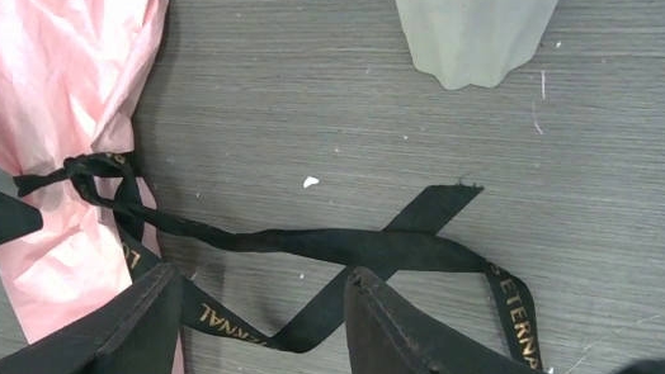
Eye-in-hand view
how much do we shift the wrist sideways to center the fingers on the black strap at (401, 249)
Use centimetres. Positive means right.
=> +8.6
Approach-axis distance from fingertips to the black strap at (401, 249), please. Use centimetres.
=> 12.1
